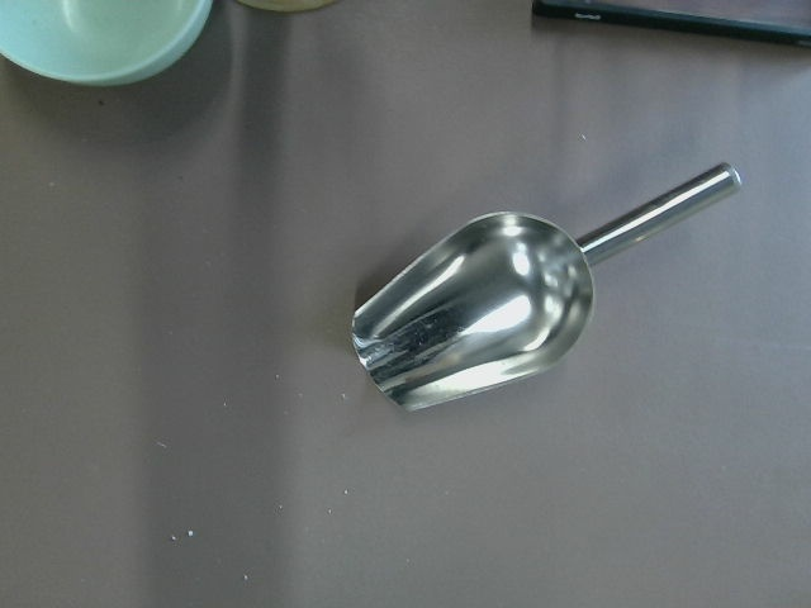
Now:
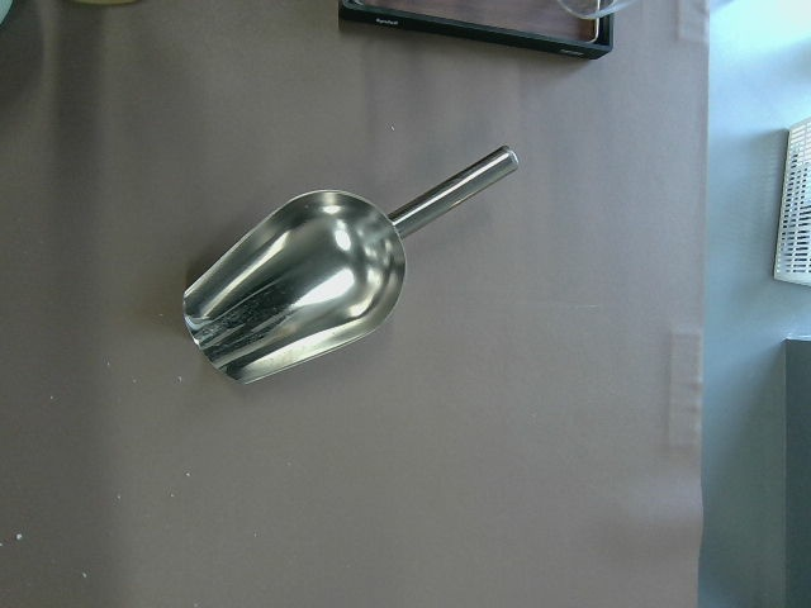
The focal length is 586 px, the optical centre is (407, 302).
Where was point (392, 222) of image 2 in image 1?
[580, 248]
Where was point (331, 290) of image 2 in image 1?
[505, 319]
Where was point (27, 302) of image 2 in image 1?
[208, 311]
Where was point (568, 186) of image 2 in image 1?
[791, 205]
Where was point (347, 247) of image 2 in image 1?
[526, 273]
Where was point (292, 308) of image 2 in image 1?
[462, 335]
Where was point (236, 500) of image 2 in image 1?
[391, 524]
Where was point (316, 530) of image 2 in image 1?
[469, 564]
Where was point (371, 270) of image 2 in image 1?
[550, 299]
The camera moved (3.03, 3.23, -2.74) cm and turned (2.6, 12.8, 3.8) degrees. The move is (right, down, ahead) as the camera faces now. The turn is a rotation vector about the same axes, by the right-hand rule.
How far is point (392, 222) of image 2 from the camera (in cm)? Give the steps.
Same point in image 1: (580, 248)
Lens distortion: small
With the camera's turn undone = (580, 248) rotated by (-2.6, -12.8, -3.8) degrees = (441, 270)
Disparity in x = 441 - 392 = 49 px
Pixels from centre = 441 - 407 = 34 px
Depth = (focal length * move right - pixels from centre * move ahead) / disparity = (586 * 3.03 - 34 * (-2.74)) / 49 = (1775.58 - (-93.16)) / 49 = 1868.74 / 49 = 38.1 cm
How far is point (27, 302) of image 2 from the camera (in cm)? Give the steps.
Same point in image 1: (208, 311)
Lens distortion: small
With the camera's turn undone = (208, 311) rotated by (-2.6, -12.8, -3.8) degrees = (49, 360)
Disparity in y = 360 - 302 = 58 px
Pixels from centre = 360 - 302 = 58 px
Depth = (focal length * move down - pixels from centre * move ahead) / disparity = (586 * 3.23 - 58 * (-2.74)) / 58 = (1892.78 - (-158.92)) / 58 = 2051.7 / 58 = 35.4 cm
